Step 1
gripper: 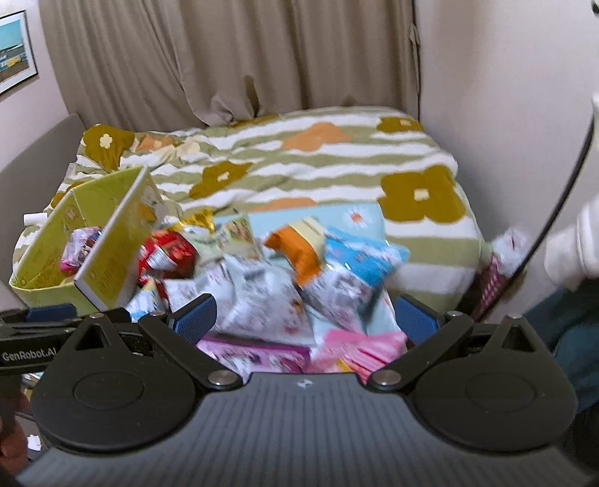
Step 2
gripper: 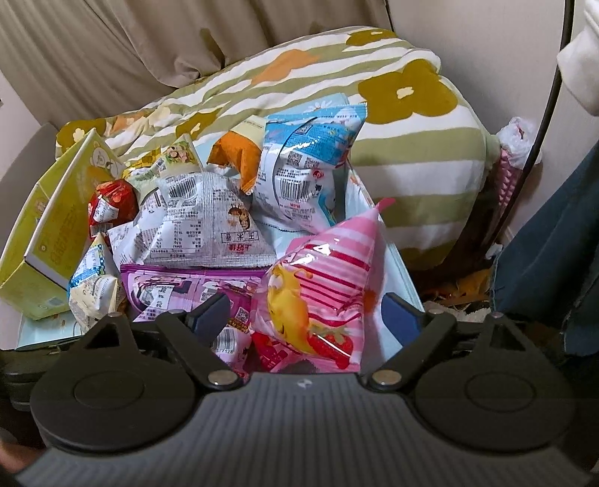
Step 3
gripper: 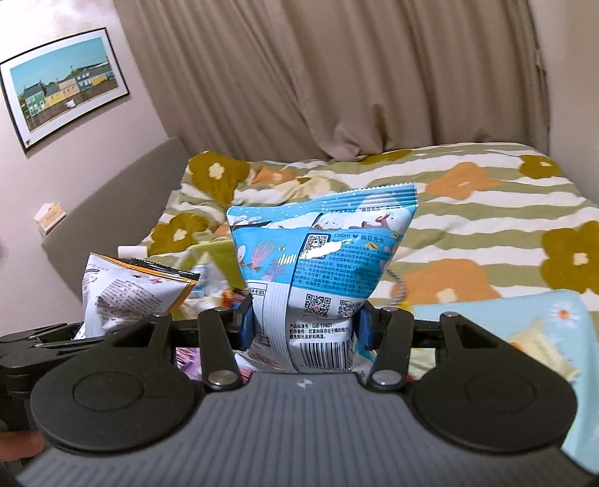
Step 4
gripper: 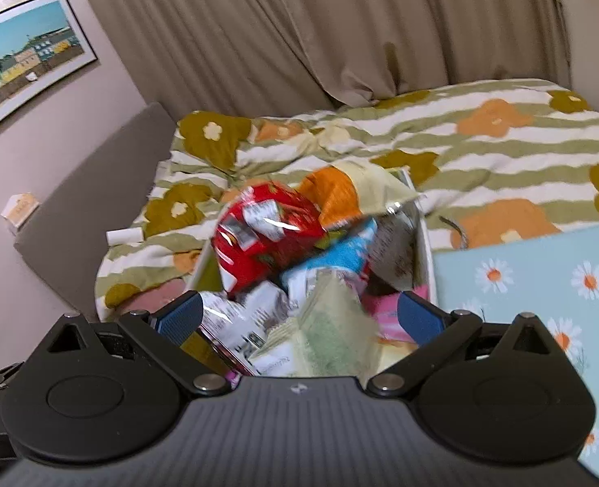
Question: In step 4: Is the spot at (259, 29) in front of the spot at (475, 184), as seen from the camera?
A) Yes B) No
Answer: B

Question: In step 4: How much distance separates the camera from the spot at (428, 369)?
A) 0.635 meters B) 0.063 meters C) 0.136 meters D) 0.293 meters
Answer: B

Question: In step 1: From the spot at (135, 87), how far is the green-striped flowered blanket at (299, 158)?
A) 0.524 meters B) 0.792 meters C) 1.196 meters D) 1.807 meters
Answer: C

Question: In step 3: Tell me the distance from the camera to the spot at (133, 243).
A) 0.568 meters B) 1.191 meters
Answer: B

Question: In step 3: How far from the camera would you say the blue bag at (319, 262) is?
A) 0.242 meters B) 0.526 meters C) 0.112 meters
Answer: C

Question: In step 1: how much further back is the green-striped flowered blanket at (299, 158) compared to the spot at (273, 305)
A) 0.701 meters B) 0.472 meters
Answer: A

